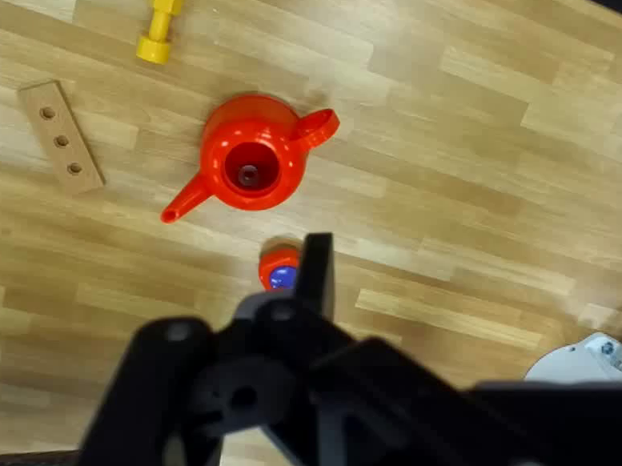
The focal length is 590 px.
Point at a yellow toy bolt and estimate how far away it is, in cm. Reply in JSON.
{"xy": [159, 24], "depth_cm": 54.7}
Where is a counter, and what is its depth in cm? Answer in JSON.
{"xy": [475, 155], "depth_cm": 66.8}
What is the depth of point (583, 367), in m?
0.81
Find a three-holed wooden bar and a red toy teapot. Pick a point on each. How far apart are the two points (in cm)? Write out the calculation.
Three-holed wooden bar: pixel (57, 126), depth ≈ 58.4 cm
Red toy teapot: pixel (253, 128), depth ≈ 54.1 cm
Offset in the image plane ≈ 20.5 cm
Depth offset = 58.4 - 54.1 = 4.3 cm
Straight-line distance = √(offset in the image plane² + depth offset²) = √(20.5² + 4.3²) = 20.9 cm
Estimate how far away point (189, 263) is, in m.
0.67
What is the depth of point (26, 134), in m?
0.59
